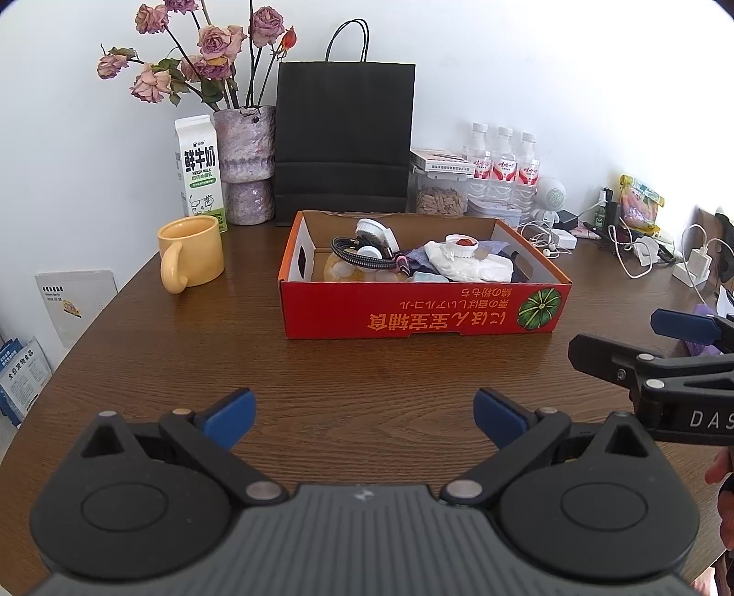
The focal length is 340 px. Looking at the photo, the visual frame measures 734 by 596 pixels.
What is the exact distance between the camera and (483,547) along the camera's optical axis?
0.043 meters

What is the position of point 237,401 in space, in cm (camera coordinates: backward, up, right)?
(-11.8, -3.5, -4.7)

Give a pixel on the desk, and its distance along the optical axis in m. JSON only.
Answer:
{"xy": [368, 367], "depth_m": 0.326}

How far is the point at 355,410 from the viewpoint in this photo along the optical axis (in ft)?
0.922

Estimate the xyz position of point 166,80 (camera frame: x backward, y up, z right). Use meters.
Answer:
(-0.403, 0.373, -0.328)

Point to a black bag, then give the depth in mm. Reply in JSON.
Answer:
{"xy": [345, 142], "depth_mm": 577}

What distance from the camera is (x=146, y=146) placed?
0.632 m

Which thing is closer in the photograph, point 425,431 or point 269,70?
point 425,431

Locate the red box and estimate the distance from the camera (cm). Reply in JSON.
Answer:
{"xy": [421, 316], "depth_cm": 35.0}

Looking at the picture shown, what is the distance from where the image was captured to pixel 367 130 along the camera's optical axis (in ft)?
1.850

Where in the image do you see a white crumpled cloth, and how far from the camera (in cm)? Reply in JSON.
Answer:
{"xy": [473, 268], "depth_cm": 38.2}

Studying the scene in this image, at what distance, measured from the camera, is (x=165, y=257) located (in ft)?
1.233

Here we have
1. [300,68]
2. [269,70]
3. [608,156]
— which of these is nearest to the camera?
[300,68]

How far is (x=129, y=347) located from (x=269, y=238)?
13.14 inches

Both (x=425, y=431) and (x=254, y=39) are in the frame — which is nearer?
(x=425, y=431)

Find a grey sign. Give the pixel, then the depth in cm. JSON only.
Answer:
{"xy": [75, 304], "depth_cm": 84.3}

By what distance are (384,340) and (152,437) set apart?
0.967 ft

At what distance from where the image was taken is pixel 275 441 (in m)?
0.248

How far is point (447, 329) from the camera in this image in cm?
36.5

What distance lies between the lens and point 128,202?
0.701m

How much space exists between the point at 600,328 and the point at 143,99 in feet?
2.604

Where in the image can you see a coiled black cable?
(360,260)

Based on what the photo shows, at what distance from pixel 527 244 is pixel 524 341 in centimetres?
15.6
